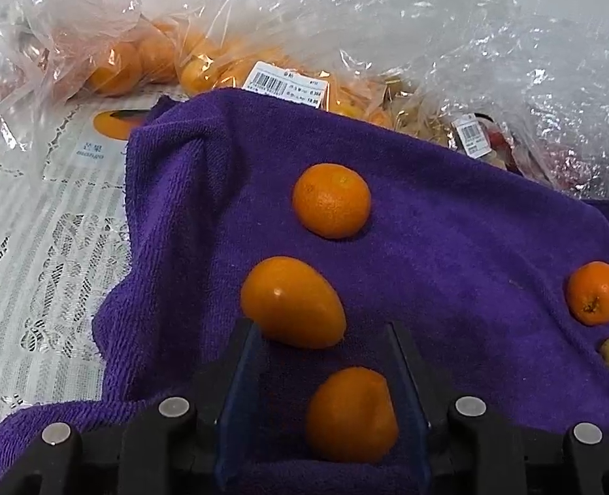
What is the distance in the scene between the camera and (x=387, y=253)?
8.44 inches

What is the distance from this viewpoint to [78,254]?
0.16m

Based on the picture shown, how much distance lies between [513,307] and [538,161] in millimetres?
177

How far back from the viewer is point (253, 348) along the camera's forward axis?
0.343 ft

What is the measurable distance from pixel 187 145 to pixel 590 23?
0.50 m

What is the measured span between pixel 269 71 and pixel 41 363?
9.47 inches

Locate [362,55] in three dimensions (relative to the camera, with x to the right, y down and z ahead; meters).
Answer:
(0.047, -0.158, 0.303)

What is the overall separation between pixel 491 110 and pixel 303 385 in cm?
28.0

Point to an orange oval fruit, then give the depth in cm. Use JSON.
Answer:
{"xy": [351, 415], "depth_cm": 11.7}

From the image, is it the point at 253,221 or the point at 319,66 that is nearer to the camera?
the point at 253,221

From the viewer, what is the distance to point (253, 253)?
188mm

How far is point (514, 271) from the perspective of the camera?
0.24 metres

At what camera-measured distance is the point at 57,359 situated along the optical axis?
0.13 metres

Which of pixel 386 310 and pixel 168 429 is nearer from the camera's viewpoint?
pixel 168 429

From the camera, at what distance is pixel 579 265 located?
0.27 metres

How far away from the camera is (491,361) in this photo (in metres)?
0.18

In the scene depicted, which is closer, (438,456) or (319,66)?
(438,456)

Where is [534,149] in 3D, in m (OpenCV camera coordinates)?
(0.210, -0.088, 0.317)
